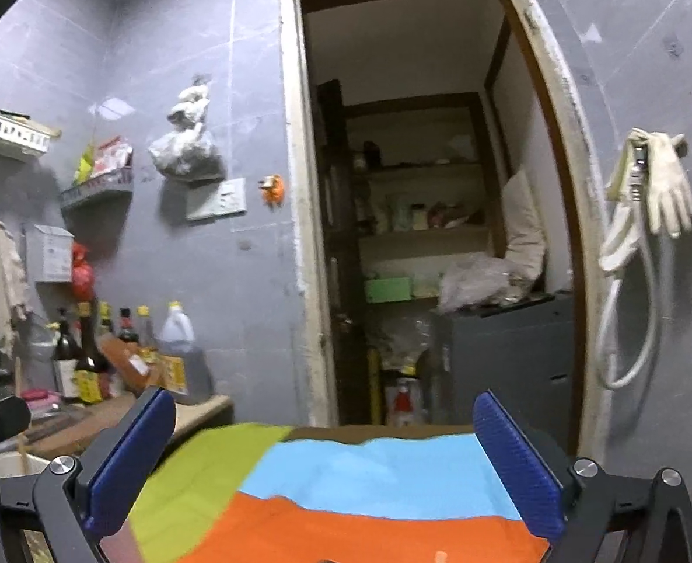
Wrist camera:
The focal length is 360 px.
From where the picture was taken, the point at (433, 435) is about 0.51 m away.
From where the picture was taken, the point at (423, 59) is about 1.80 m away.
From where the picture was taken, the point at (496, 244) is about 1.89 m away.
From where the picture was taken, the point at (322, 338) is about 0.84 m away.
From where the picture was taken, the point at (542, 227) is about 1.41 m away.
